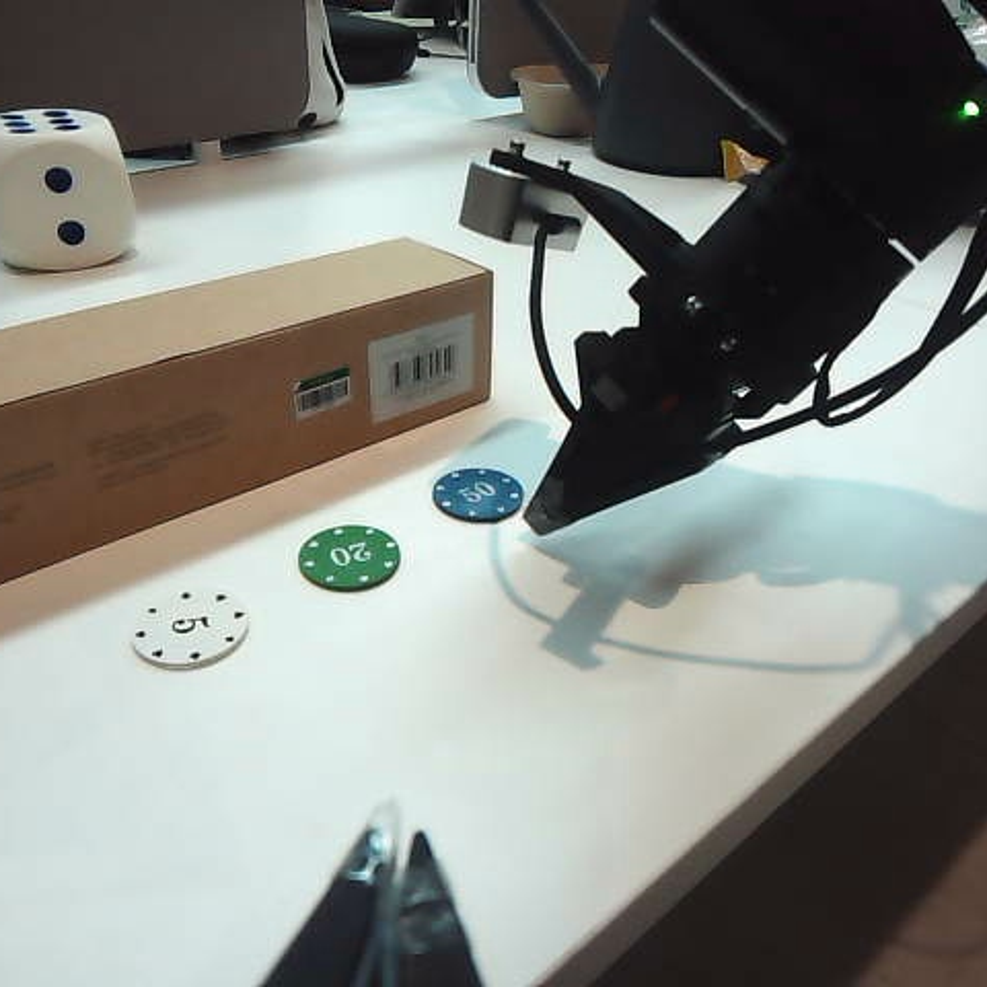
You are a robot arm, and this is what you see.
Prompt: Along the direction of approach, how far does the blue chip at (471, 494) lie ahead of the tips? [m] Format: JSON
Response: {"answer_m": 0.278}

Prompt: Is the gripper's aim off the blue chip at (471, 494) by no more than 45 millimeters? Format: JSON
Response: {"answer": false}

